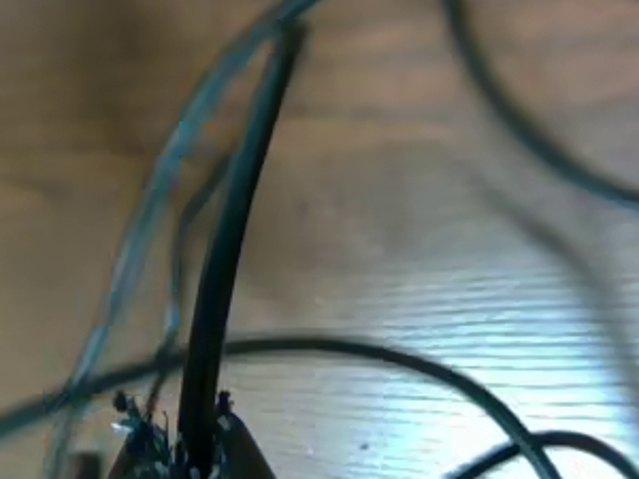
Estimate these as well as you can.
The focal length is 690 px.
how far away is point [420, 416] from point [133, 235]
Report lengths in cm. Tell me briefly.
Answer:
Looks like 13.5 centimetres.
Compute the depth of point [401, 158] in camera coordinates. Report lengths in cm. Tell me briefly.
Answer:
It's roughly 23.9 centimetres from the lens.
Give me the depth of point [363, 369]. Report lengths in cm. Tell me briefly.
Answer:
The depth is 25.6 centimetres.
Is the distance from the camera to point [339, 32] smaller than the distance from the camera to point [133, 235]?
Answer:
yes
